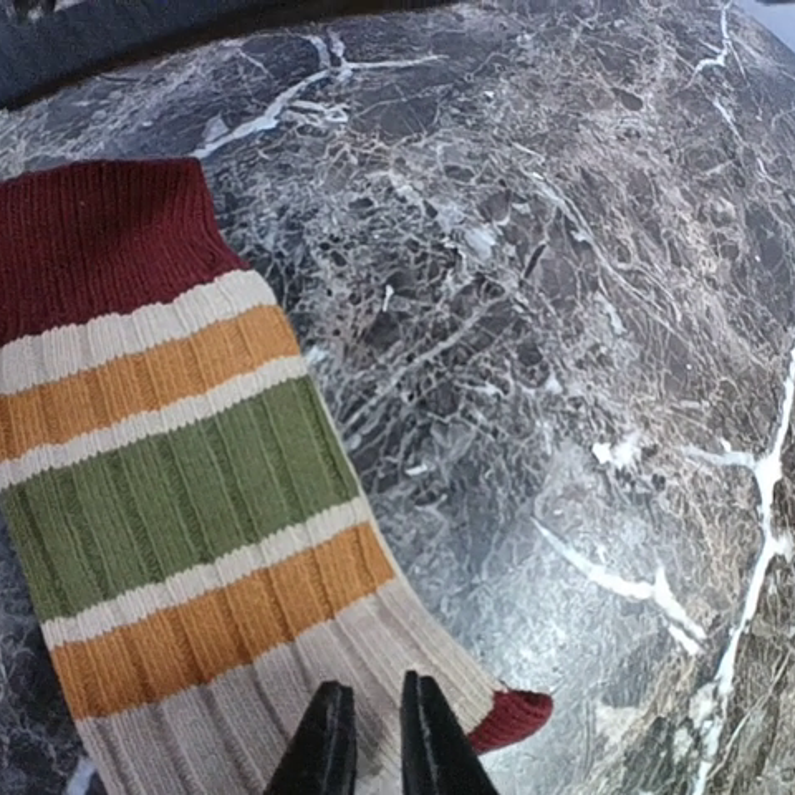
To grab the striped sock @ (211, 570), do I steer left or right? left
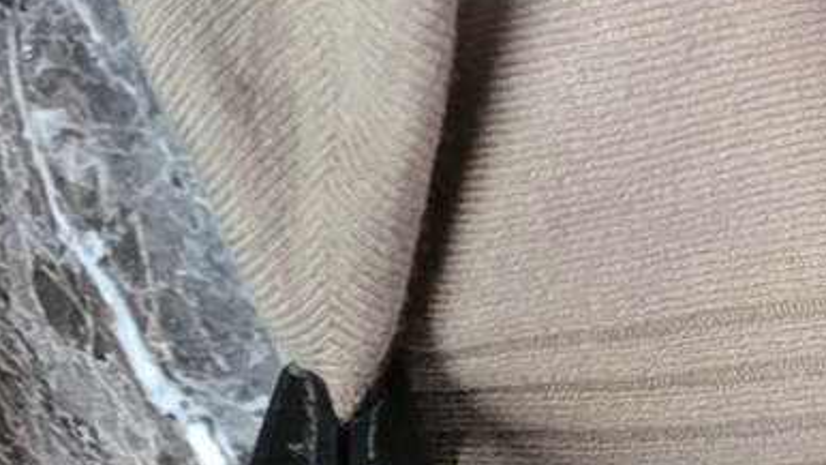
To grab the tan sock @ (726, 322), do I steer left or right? right
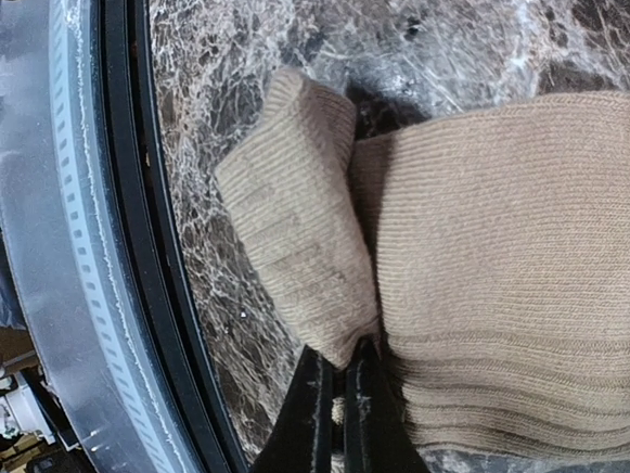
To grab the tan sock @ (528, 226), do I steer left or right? right
